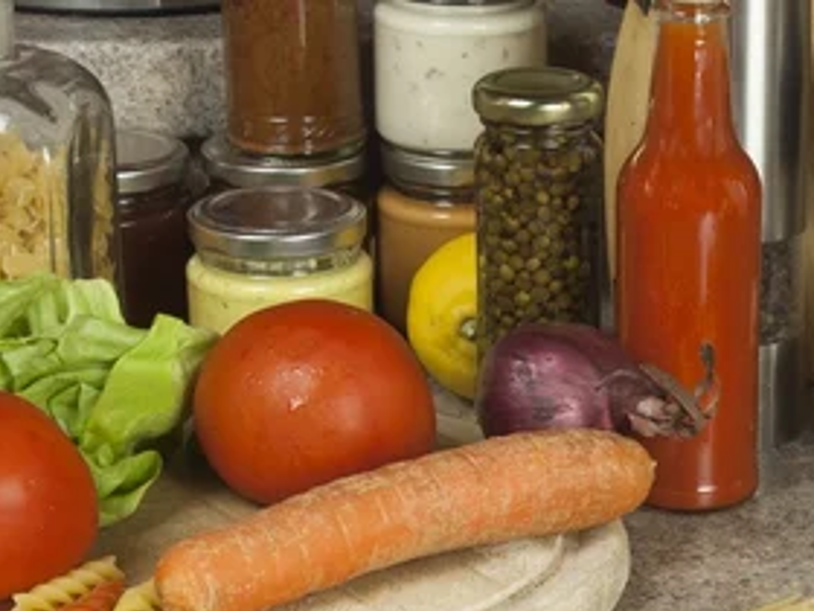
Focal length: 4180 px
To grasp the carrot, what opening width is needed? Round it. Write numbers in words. one inch
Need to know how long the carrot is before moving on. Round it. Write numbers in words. five inches
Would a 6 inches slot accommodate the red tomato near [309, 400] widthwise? yep
